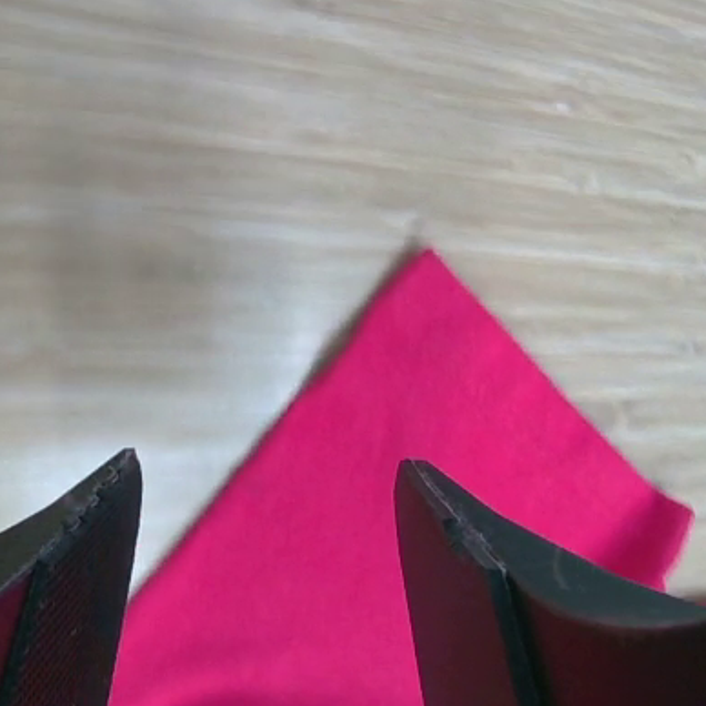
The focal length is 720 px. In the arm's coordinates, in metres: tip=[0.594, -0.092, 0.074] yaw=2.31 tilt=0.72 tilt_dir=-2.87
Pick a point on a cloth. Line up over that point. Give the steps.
Cloth: pixel (270, 690)
Where the gripper would land: (207, 402)
Offset right in the image ≈ 0.018 m
Offset up in the image ≈ -0.098 m
Image right, in the arm's axes = (cos(yaw), sin(yaw)) = (cos(2.31), sin(2.31)) = (-0.674, 0.739)
Image up, in the arm's axes = (-sin(yaw), cos(yaw)) = (-0.739, -0.674)
Move = offset right × image right + offset up × image up = 0.018 × (-0.674, 0.739) + (-0.098) × (-0.739, -0.674) = (0.060, 0.079) m
New position = tip + move = (0.594, -0.092) + (0.060, 0.079) = (0.654, -0.013) m
Length of the move = √(0.060² + 0.079²) = 0.099 m
Lined up to begin with (within 0.02 m)? 0.099 ≥ 0.02, so no
